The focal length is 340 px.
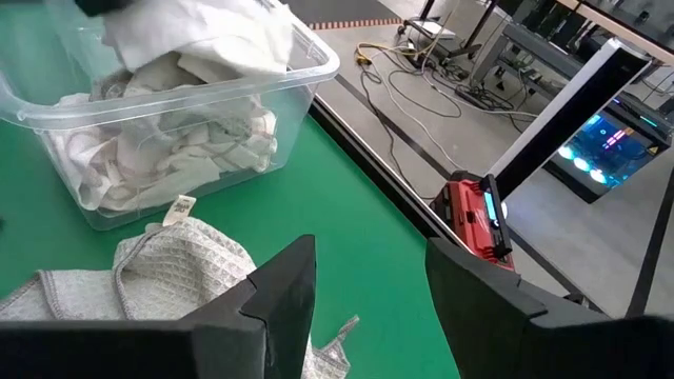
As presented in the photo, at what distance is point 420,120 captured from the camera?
2.226 m

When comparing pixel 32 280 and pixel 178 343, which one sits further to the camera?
pixel 32 280

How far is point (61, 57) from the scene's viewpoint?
0.420 metres

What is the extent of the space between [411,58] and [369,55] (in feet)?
1.254

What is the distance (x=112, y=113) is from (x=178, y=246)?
0.324ft

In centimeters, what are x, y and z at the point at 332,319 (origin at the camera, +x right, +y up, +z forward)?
(-0.9, -11.9, 31.7)

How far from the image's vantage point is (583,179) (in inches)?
85.99

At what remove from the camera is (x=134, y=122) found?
0.810ft

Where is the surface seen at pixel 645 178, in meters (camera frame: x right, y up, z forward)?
(2.428, 0.098, 2.715)

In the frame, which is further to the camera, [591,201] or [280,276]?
[591,201]

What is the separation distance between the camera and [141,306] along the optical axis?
23.2 centimetres

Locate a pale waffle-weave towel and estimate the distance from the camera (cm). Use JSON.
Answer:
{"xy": [158, 275], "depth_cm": 25.3}

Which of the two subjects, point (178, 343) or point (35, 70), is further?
point (35, 70)

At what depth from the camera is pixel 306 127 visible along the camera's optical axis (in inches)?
19.18

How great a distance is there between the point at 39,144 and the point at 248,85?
24.2cm

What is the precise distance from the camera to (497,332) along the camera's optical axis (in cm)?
6.7

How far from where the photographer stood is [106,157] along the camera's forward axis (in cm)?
26.1

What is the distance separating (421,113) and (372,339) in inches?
84.38
